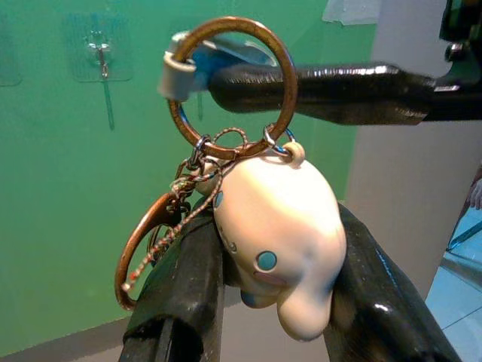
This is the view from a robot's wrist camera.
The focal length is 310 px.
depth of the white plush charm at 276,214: 6.7 cm.
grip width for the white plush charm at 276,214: 2.6 cm.
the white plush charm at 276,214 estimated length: 4.3 cm.
